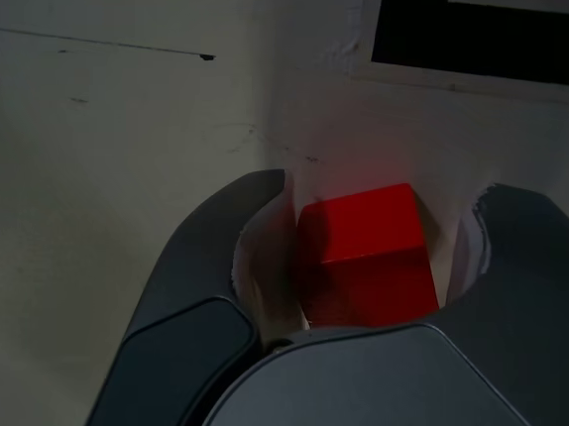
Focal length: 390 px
In terms of distance from the camera, does the spot at 137,228 exceed the spot at 18,84? Yes or no?
=> Yes.
closer to camera: the spot at 318,133 or the spot at 306,358?
=> The spot at 306,358.
Kindly provide the distance between the spot at 137,228 and the spot at 18,84. [millimetres]
=> 68mm.
what is distance of the spot at 297,161 to the camera
[millimetres]
=> 139mm.
How far does the spot at 280,57 sit from the spot at 306,358 in millimetres?
=> 95mm.
Tell me the distance between the spot at 297,161 and the spot at 543,123. [millimetres]
=> 80mm.
how far away is the spot at 543,123 from the camera in this shot
[millimetres]
=> 118mm.
